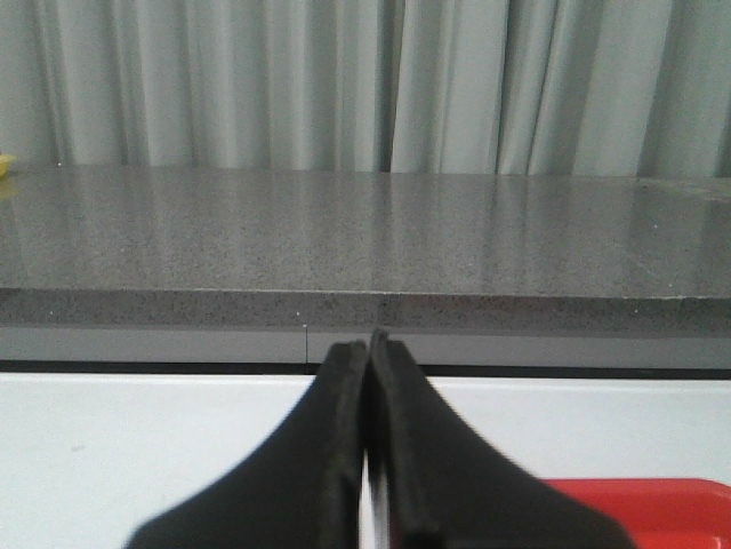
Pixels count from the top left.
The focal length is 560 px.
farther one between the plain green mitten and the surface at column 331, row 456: plain green mitten not found
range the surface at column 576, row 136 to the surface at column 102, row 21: 0.969m
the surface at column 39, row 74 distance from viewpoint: 1.109m
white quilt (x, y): can't see any white quilt
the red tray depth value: 0.403m
